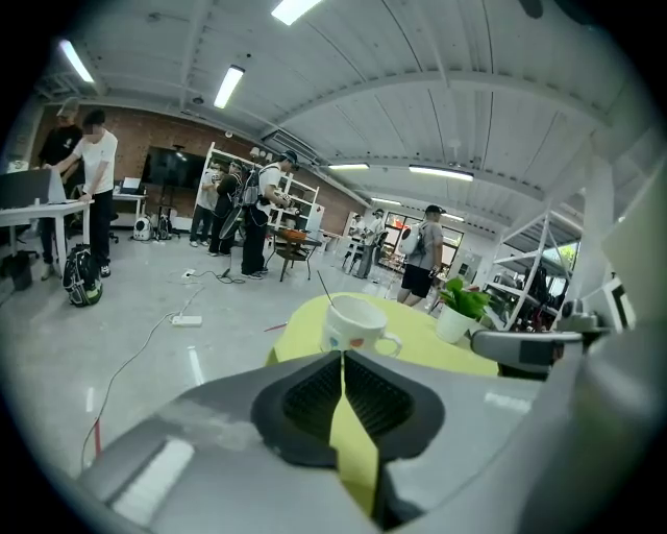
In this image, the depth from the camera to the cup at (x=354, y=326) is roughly 20.4 cm.
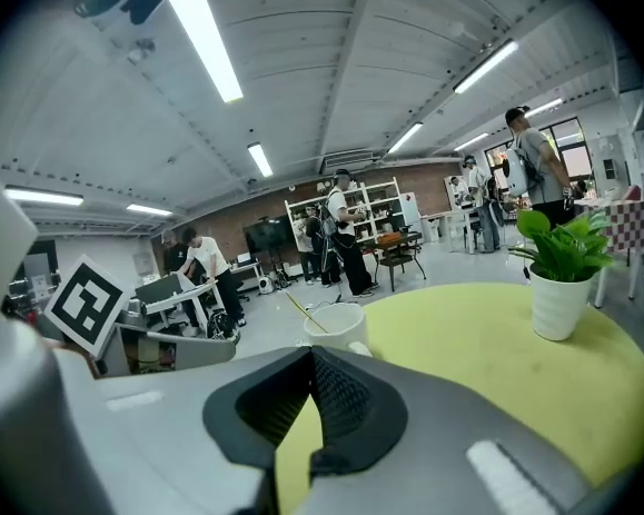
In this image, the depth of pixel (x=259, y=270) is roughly 421.9 cm.
